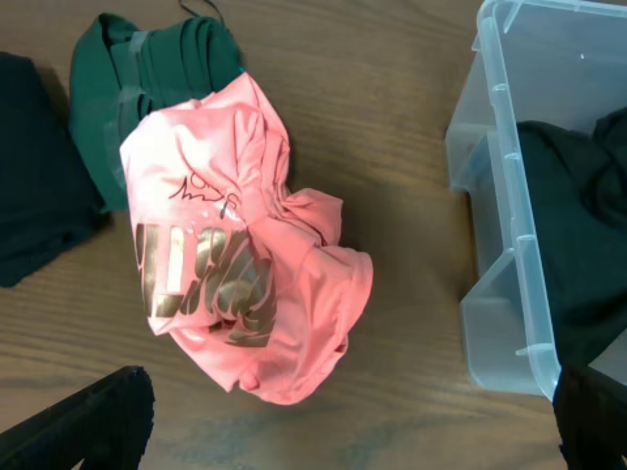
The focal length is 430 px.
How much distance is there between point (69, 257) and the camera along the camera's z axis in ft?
1.093

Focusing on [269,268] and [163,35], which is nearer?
[269,268]

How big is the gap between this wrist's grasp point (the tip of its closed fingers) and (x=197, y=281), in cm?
21.6

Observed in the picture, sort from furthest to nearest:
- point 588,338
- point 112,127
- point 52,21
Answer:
point 52,21 → point 112,127 → point 588,338

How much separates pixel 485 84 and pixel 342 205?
146 millimetres

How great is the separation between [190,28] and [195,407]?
0.995ft

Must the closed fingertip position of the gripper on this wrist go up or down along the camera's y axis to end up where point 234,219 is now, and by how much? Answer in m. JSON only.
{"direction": "up", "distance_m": 0.044}

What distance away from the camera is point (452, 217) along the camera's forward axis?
1.208 ft

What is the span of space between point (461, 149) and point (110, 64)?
0.300 m

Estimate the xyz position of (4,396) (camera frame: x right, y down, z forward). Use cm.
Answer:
(-20.4, 10.7, 29.4)

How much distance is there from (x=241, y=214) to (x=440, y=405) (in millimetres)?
202

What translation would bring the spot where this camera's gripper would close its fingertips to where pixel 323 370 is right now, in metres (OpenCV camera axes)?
(0.001, 0.060, 0.200)

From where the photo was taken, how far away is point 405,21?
1.502 feet

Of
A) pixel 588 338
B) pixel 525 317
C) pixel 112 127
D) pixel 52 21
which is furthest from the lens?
pixel 52 21

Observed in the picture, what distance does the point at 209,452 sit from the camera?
28.8cm

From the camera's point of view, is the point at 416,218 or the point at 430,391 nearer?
the point at 430,391

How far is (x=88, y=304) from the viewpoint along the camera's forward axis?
0.320m

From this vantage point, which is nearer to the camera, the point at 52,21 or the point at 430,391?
the point at 430,391

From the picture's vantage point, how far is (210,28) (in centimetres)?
37.1

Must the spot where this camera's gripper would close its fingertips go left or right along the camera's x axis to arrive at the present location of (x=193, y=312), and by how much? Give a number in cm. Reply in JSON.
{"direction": "left", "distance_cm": 8.3}

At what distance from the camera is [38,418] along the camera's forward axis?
2.87 inches

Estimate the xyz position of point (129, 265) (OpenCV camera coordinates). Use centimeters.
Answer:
(-13.9, 2.3, 33.4)

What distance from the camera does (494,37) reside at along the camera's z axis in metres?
0.269

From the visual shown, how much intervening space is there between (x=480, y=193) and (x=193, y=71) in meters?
0.260

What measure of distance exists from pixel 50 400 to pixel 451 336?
0.288m

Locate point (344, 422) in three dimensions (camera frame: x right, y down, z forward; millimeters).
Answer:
(22, 133, 299)

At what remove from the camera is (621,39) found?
0.957 feet
